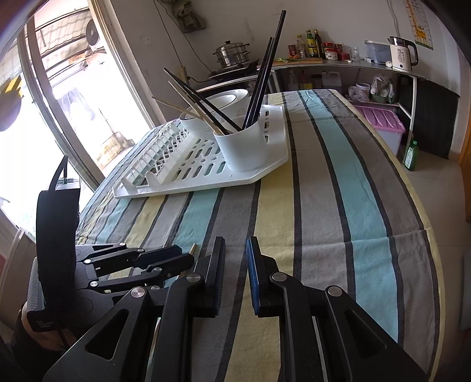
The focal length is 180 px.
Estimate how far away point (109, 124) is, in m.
2.525
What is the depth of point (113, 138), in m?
3.069
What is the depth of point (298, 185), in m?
0.222
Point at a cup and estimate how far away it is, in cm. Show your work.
Position in the image: (244, 149)
Endpoints: (223, 156), (266, 140)
Size in pixels = √((266 - 223)² + (156 - 140)²) = 46 px
Actual size ≈ 6.3 cm
Distance from the camera = focal length × actual size / size in pixels = 180 × 6.3 / 46 = 24.7 cm
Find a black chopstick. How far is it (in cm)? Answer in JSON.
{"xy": [180, 83], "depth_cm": 23.6}
